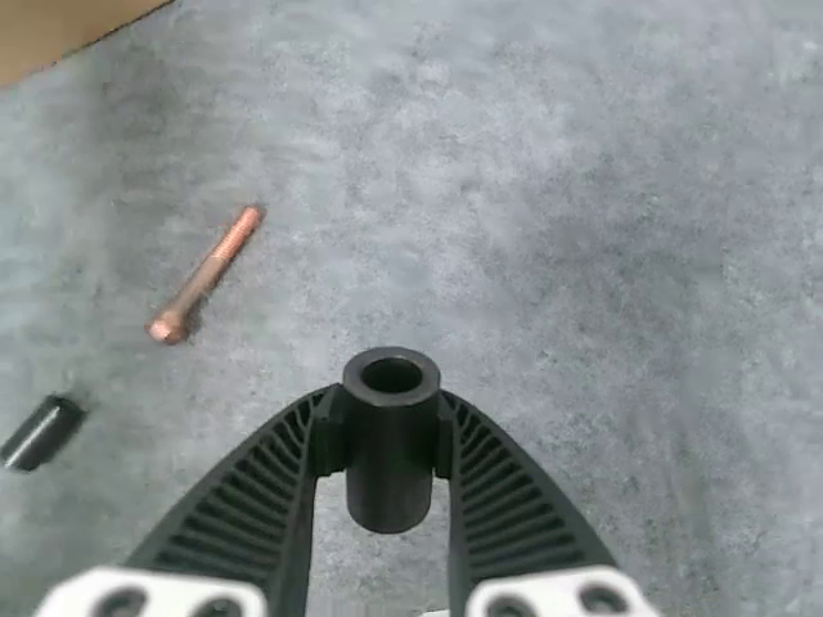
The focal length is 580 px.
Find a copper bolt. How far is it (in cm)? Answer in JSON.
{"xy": [167, 328], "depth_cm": 25.8}
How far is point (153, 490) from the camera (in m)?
0.262
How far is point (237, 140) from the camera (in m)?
0.285
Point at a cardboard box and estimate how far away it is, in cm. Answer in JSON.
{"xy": [41, 31], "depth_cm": 28.2}
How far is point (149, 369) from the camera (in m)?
0.271
